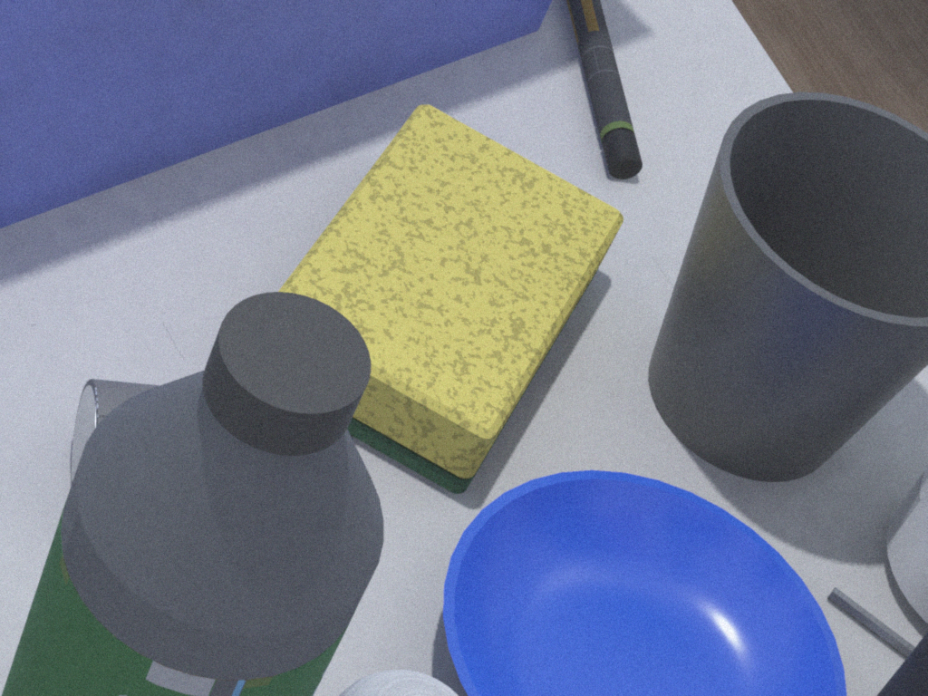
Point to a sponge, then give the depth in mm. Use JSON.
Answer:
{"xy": [453, 287], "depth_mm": 677}

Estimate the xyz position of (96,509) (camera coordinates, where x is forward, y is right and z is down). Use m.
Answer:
(0.479, -0.073, 0.032)

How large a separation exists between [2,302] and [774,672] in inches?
9.09

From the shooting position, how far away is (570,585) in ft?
2.14

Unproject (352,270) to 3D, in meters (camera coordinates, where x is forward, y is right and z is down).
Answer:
(0.669, -0.031, -0.021)

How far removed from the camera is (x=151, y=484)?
472mm

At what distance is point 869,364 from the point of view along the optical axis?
0.65 meters

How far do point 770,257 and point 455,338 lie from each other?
0.09 metres

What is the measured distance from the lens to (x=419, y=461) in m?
0.66

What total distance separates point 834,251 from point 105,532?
310 mm

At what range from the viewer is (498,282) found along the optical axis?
68.4cm

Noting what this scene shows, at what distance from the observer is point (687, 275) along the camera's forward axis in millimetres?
681

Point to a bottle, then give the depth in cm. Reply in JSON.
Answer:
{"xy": [215, 523], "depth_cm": 46.8}

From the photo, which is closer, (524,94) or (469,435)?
(469,435)

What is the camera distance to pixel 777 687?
0.65 m

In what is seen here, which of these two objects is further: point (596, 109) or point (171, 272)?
point (596, 109)

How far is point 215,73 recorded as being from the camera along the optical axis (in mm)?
691

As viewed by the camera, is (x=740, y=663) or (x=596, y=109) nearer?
(x=740, y=663)

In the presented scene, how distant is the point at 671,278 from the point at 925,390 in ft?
0.28
